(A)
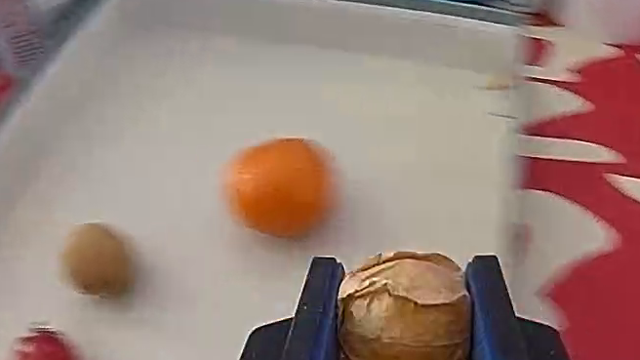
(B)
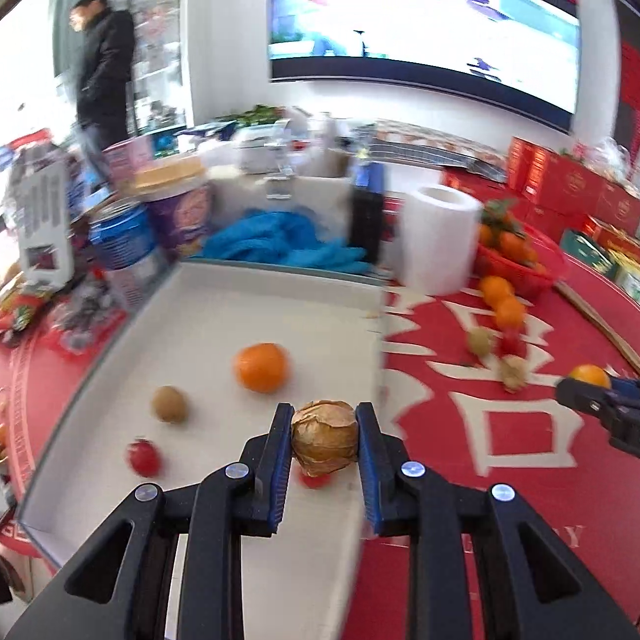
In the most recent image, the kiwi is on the left.
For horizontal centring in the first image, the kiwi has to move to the right.
